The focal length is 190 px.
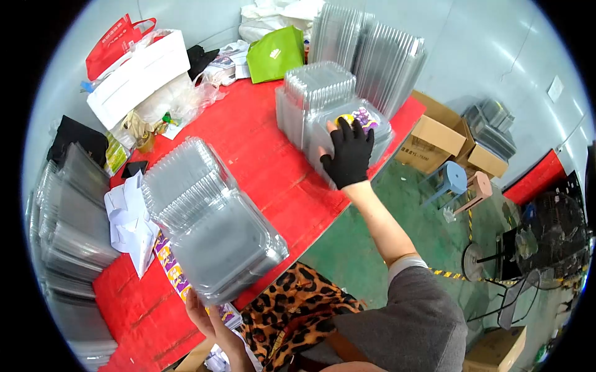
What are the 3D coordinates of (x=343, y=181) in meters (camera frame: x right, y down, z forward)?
(0.070, -0.015, 0.402)

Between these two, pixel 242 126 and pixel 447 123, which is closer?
pixel 242 126

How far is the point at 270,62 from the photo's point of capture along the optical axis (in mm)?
736

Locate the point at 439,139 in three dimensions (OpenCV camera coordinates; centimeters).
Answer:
(117.6, -44.9, 141.8)

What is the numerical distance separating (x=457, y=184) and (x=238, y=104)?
174.2cm

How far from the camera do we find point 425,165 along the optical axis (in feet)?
5.891

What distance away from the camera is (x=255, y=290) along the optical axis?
401mm

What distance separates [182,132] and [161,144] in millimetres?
111

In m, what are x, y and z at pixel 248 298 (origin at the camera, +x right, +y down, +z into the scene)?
(-0.154, 0.273, 0.394)

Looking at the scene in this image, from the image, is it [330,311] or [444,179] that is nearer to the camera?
[330,311]

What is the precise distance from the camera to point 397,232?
0.385m

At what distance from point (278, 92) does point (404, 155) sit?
66.54 inches

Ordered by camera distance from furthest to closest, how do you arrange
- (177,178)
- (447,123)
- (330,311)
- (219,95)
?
(447,123), (219,95), (330,311), (177,178)

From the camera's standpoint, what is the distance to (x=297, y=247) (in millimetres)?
471

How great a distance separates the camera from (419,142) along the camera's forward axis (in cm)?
154.1

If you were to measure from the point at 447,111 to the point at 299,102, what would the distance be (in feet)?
6.135

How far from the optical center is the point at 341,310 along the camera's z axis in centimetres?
49.0

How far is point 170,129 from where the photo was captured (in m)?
0.635

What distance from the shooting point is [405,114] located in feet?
2.444

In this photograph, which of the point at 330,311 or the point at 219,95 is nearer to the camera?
the point at 330,311

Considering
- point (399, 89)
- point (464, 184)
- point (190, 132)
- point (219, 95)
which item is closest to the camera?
point (399, 89)

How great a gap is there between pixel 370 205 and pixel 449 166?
1438 mm

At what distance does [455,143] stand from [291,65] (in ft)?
5.234
